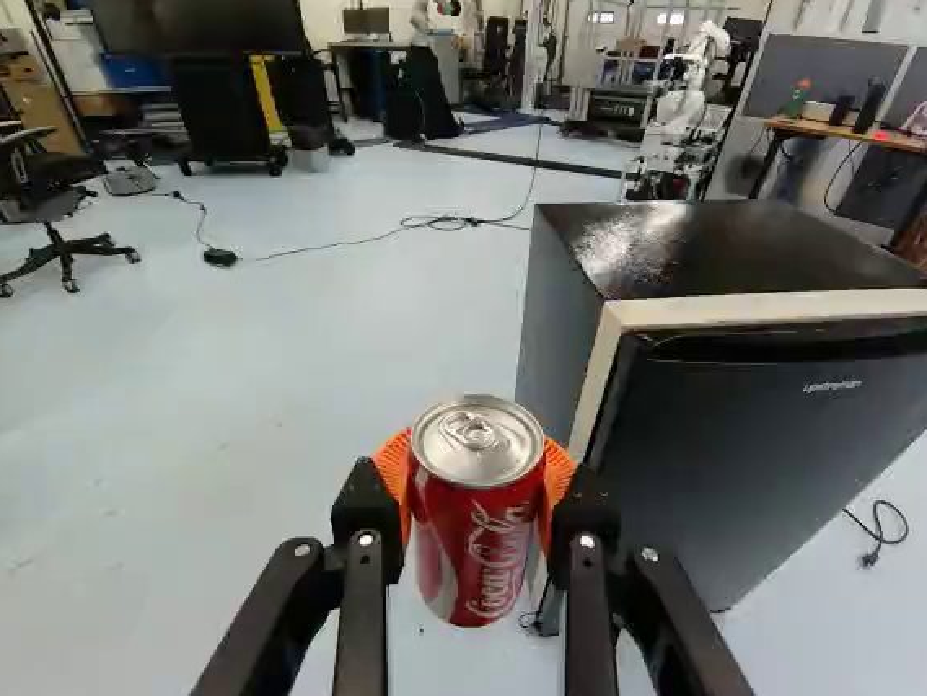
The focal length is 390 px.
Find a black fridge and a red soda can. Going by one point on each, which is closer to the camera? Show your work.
Black fridge: at (733, 357), depth ≈ 38.9 cm
Red soda can: at (473, 561), depth ≈ 17.1 cm
Depths: 17.1 < 38.9
Answer: red soda can
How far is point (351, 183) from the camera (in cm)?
361.6
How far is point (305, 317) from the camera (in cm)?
186.8
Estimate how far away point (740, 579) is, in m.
0.767
